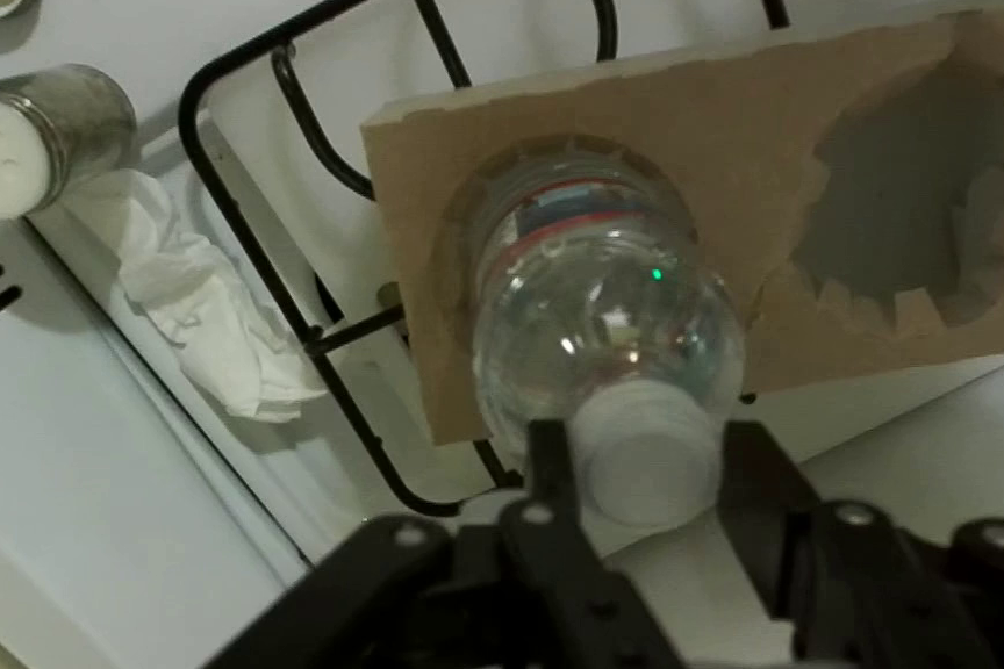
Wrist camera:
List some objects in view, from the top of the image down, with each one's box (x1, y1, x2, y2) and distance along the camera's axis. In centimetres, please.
1. clear plastic bottle: [462, 142, 744, 541], 17.9 cm
2. crumpled white tissue: [62, 171, 325, 422], 38.5 cm

